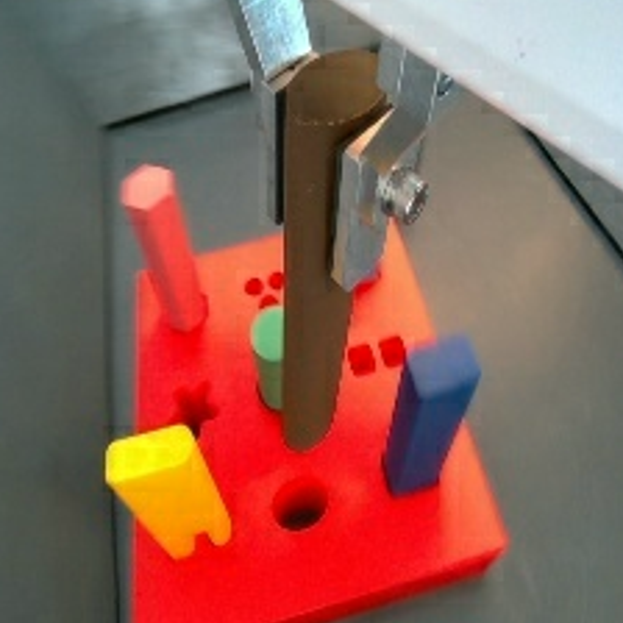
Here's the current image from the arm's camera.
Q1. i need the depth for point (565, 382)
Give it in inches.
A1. 14.7in

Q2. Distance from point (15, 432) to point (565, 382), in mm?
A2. 432mm

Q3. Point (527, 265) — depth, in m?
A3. 0.433m

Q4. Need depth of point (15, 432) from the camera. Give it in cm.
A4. 29.6cm

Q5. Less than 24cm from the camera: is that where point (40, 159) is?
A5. no

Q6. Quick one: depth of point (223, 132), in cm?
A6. 54.6cm

